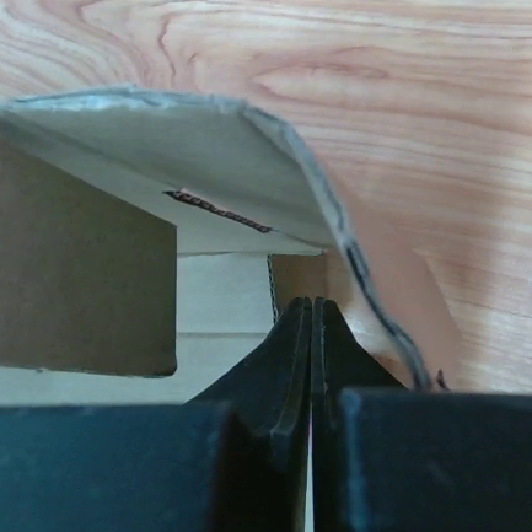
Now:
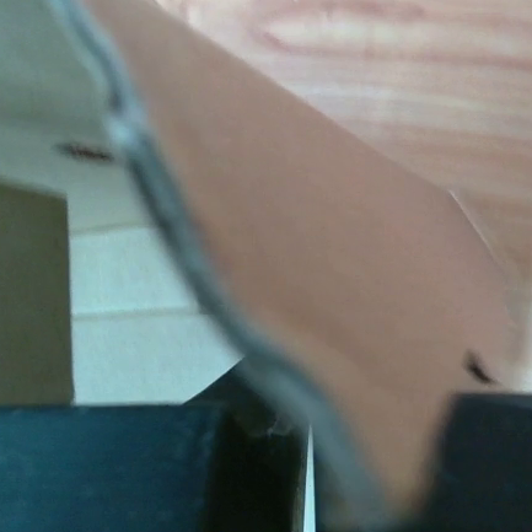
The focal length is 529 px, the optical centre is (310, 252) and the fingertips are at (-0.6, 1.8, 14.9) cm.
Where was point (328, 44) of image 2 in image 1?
[311, 95]
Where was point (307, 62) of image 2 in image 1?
[294, 108]
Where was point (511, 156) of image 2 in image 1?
[454, 188]
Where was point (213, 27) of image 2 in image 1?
[216, 78]
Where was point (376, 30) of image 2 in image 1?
[349, 86]
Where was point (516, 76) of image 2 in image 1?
[457, 126]
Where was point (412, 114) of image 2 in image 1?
[379, 154]
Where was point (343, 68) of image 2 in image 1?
[323, 115]
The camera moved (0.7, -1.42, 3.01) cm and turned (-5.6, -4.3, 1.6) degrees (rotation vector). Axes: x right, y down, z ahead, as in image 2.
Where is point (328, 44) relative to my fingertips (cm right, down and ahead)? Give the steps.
Match in image 1: (311, 95)
Lens distortion: small
Corrected for the turn = (311, 95) rotated by (5.6, 4.3, -1.6) degrees = (346, 36)
Parallax in x = 346 - 328 = 18 px
Pixels from centre = 346 - 310 = 36 px
Depth = (focal length · move right - pixels from centre · move ahead) / parallax = (529 · 0.7 - 36 · 3.01) / 18 = (370.3 - 108.36) / 18 = 261.94 / 18 = 14.6 cm
Right of the camera = (x - centre x) · depth / focal length = (328 - 310) · 14.6 / 529 = 0.5 cm
Down from the camera = (y - centre y) · depth / focal length = (44 - 252) · 14.6 / 529 = -5.7 cm
Offset = (right, down, depth) - fingertips = (0.5, -5.7, 14.6) - (-0.6, 1.8, 14.9) = (1.1, -7.5, -0.3) cm
Between the fingers? no
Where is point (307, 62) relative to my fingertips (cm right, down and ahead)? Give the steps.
Match in image 1: (294, 108)
Lens distortion: small
Corrected for the turn = (294, 108) rotated by (5.6, 4.3, -1.6) degrees = (329, 51)
Parallax in x = 329 - 307 = 22 px
Pixels from centre = 329 - 310 = 19 px
Depth = (focal length · move right - pixels from centre · move ahead) / parallax = (529 · 0.7 - 19 · 3.01) / 22 = (370.3 - 57.19) / 22 = 313.11 / 22 = 14.2 cm
Right of the camera = (x - centre x) · depth / focal length = (307 - 310) · 14.2 / 529 = -0.1 cm
Down from the camera = (y - centre y) · depth / focal length = (62 - 252) · 14.2 / 529 = -5.1 cm
Offset = (right, down, depth) - fingertips = (-0.1, -5.1, 14.2) - (-0.6, 1.8, 14.9) = (0.5, -6.9, -0.7) cm
Between the fingers? no
